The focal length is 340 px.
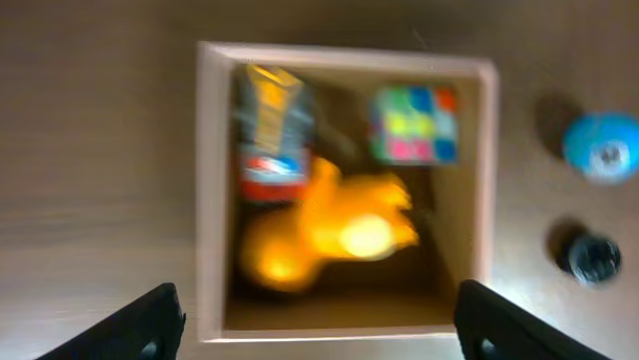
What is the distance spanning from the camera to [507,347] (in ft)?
0.23

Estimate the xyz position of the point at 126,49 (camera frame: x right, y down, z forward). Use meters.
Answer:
(-0.170, -0.115, 0.298)

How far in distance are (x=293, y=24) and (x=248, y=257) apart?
21.0 centimetres

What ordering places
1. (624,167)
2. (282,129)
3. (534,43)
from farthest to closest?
(534,43) → (624,167) → (282,129)

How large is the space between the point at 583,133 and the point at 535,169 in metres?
0.05

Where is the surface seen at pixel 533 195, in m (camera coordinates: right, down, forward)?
(0.218, 0.015, 0.340)

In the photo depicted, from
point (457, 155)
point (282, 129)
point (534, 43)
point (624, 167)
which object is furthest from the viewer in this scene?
point (534, 43)

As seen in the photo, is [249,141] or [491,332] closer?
[491,332]

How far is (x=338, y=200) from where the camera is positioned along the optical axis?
0.851ft

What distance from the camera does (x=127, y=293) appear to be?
308 millimetres

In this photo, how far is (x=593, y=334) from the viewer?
0.35 m

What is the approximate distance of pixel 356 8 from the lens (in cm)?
31.5

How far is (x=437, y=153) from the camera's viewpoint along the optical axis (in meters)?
0.27

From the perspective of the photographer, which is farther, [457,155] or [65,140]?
[65,140]

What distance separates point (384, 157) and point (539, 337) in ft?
0.70

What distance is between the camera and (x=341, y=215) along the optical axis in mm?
256

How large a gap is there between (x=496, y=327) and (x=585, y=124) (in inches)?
12.64

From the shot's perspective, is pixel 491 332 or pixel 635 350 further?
pixel 635 350

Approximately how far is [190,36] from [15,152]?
182mm

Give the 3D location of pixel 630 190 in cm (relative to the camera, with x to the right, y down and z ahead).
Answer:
(32.7, 1.2, 35.0)

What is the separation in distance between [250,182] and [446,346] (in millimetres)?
261

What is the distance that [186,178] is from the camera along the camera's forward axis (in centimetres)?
30.8

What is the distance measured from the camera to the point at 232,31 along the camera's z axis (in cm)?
30.5
